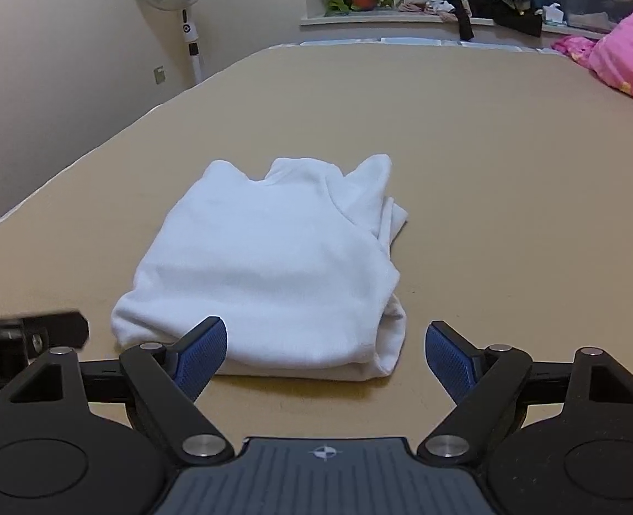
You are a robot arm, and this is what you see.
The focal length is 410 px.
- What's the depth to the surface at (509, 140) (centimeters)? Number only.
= 61.7
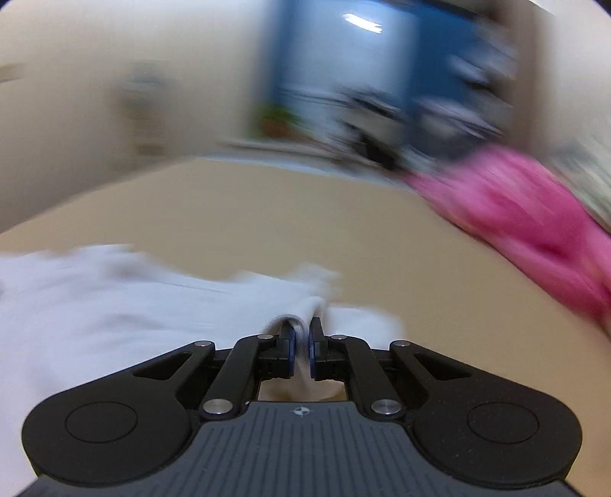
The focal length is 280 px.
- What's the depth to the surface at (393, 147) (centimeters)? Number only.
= 193.2
